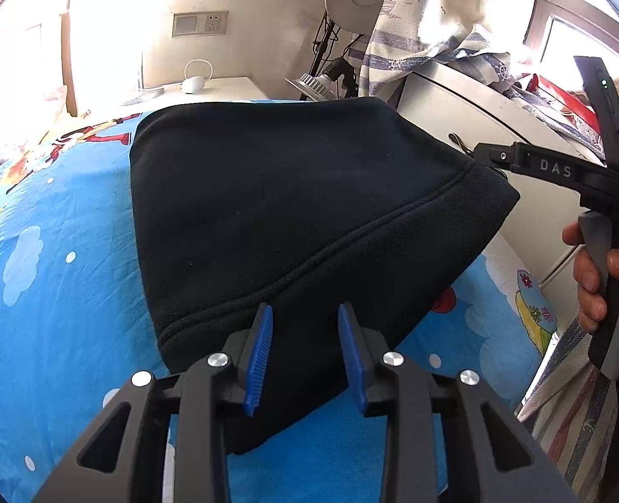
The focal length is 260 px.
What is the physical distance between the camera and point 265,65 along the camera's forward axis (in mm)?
710

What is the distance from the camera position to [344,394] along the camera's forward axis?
5.72 inches

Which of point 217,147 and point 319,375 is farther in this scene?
point 217,147

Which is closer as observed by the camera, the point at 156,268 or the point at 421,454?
the point at 421,454

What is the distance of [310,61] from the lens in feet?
2.454

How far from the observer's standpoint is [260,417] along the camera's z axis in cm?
10.3

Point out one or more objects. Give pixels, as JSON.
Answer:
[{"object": "bed", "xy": [55, 308]}]

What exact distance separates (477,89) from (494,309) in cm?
32.3

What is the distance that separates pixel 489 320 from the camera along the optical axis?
204 millimetres

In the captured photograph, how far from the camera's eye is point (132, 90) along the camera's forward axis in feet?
1.703

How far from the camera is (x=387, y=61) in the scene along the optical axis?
1.250ft

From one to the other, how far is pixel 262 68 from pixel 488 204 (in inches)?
33.61

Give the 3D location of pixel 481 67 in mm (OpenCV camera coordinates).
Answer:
(312, -327, 297)

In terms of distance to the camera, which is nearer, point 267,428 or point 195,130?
point 267,428

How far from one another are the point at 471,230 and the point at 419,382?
136mm

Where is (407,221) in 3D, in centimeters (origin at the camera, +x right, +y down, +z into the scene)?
(6.0, -1.8, 15.0)

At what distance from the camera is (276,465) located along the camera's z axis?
109 millimetres

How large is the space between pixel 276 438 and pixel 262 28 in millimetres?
964
